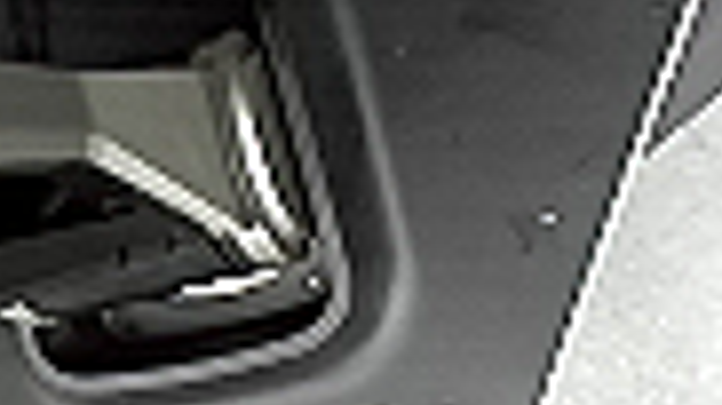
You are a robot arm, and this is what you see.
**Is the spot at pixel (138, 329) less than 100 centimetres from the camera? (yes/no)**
yes

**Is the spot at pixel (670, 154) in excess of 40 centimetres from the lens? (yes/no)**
yes

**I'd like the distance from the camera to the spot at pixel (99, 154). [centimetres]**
The estimated depth of the spot at pixel (99, 154) from the camera is 30.5 centimetres.

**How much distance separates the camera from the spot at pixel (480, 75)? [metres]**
The camera is separated from the spot at pixel (480, 75) by 0.464 metres.

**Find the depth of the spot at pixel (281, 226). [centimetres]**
From the viewpoint of this photo, the spot at pixel (281, 226) is 41.7 centimetres away.

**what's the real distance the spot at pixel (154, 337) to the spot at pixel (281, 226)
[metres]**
Going straight from the spot at pixel (154, 337) to the spot at pixel (281, 226) covers 0.173 metres.

